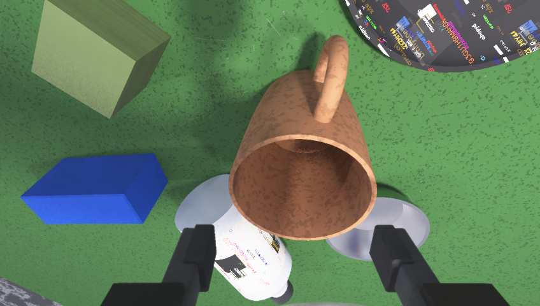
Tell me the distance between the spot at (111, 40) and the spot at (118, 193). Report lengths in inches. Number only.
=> 5.0
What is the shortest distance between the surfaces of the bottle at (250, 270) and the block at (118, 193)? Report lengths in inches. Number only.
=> 0.9
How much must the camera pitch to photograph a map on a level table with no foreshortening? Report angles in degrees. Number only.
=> 38
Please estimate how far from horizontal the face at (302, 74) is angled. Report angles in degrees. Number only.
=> 84
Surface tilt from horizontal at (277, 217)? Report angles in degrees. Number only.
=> 90
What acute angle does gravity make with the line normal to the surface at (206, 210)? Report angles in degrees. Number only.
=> 90
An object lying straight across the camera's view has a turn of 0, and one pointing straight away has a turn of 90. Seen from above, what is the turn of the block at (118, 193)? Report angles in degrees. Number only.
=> 9
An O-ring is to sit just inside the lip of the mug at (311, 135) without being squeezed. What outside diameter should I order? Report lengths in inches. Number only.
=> 3.0
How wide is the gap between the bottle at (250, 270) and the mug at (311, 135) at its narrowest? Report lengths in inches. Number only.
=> 1.7
